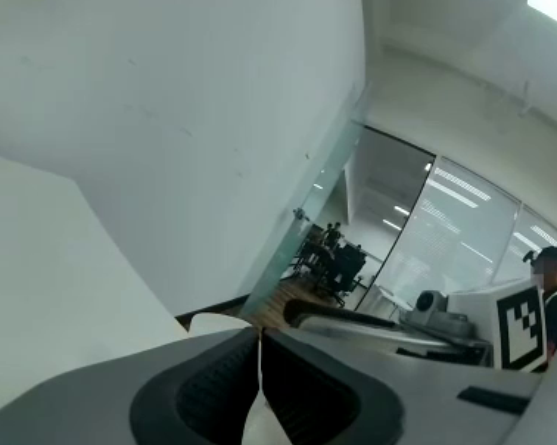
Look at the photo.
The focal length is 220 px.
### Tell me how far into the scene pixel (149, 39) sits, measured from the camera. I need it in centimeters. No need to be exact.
40 cm or so.

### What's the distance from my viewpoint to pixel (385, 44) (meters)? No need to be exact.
The camera is 2.17 m from pixel (385, 44).

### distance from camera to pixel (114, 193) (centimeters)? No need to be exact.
That's 54 cm.

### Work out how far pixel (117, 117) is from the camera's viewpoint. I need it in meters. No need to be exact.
Somewhere near 0.45 m.

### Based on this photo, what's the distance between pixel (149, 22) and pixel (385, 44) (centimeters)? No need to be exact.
They're about 296 cm apart.

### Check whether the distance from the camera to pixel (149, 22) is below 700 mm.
yep

